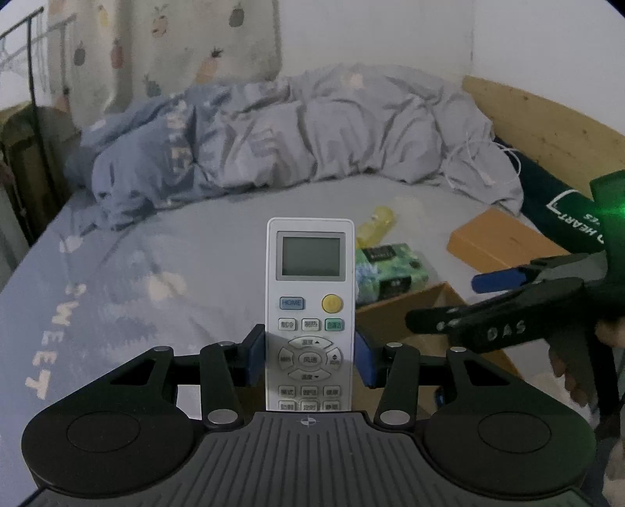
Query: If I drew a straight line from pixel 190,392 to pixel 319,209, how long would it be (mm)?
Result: about 542 millimeters
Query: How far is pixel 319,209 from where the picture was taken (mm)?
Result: about 750 millimeters
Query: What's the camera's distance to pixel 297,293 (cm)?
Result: about 14.5 centimeters
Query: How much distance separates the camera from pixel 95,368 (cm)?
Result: about 36.1 centimeters
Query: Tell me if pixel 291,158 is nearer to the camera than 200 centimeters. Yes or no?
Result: yes
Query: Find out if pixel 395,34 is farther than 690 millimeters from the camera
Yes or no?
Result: yes
